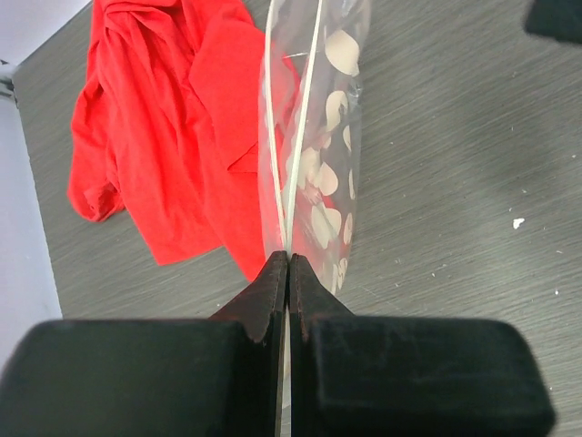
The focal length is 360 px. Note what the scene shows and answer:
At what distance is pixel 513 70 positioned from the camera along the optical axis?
0.31 m

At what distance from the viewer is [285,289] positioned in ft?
0.36

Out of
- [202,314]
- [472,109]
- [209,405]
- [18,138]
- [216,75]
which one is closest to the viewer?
[209,405]

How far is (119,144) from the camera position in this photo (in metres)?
0.44

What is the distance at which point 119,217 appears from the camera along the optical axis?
0.48 meters

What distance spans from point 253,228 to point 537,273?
26.5 centimetres

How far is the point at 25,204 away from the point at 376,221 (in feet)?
1.83

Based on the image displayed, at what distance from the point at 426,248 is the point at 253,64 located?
267 mm

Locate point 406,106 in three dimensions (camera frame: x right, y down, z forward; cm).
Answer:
(11.2, -11.0, 34.5)

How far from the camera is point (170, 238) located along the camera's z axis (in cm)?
43.5

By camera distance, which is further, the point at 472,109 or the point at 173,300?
the point at 173,300

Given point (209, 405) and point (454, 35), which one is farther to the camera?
point (454, 35)

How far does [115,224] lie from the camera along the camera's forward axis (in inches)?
19.14

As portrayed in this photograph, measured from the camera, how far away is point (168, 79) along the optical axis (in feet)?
1.36

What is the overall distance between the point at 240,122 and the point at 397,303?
0.801 feet

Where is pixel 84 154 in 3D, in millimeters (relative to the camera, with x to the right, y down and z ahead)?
(-294, -93, 501)

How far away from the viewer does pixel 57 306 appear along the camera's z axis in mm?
527
